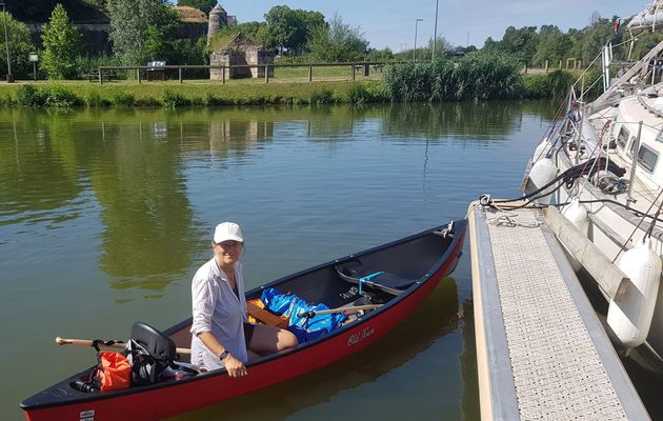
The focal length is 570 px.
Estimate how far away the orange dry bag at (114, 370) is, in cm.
457.0
